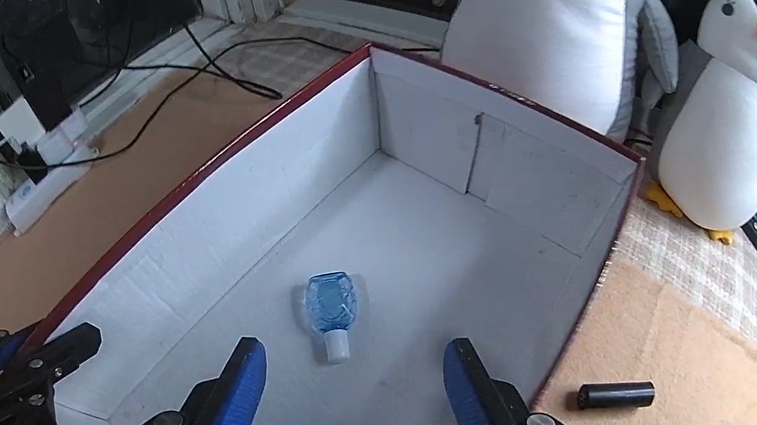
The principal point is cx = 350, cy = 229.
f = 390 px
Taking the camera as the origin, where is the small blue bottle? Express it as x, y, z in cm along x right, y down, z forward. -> (-1.3, 3.6, 23.9)
